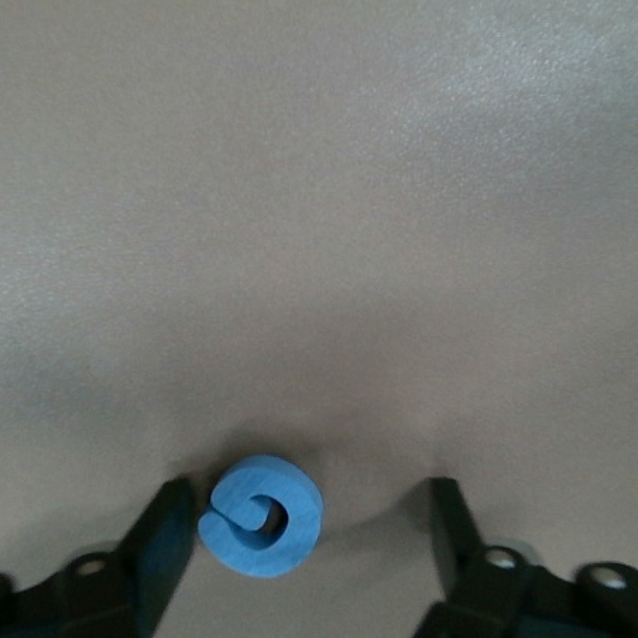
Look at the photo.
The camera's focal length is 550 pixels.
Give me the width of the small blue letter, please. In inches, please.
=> 1.2
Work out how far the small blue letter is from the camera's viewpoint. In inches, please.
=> 5.8
